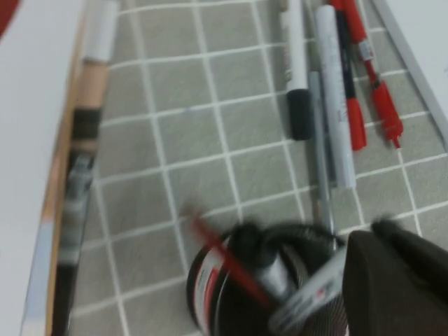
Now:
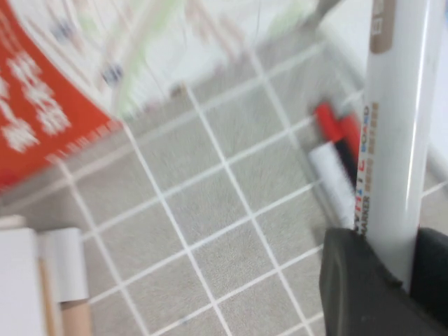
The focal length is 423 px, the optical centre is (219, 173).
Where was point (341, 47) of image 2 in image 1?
out of view
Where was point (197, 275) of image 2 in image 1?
[207, 78]
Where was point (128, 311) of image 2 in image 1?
[142, 86]
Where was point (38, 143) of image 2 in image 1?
out of view
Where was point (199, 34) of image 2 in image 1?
out of view
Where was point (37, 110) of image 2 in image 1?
out of view
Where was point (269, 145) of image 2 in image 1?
out of view
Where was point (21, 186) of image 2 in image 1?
out of view
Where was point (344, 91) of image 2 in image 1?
out of view
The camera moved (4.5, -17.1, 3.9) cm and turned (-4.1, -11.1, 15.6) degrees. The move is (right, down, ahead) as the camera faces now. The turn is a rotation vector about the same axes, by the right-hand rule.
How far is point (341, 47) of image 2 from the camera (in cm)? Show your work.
Match in image 1: out of view, so can't triangulate
Estimated depth ≈ 27.8 cm
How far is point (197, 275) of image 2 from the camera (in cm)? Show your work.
Match in image 1: (207, 78)
Lens distortion: small
Without the rotation = (207, 78) rotated by (4.1, 11.1, -15.6) degrees = (259, 41)
Shift in y = 41 − 275 = -234 px
Pixels from centre = 41 − 173 = -132 px
Depth = (focal length × move down − pixels from centre × move ahead) / shift = (423 × (-17.1) − (-132) × 3.9) / (-234) = (-7233.3 − (-514.8)) / (-234) = -6718.5 / (-234) = 28.7 cm
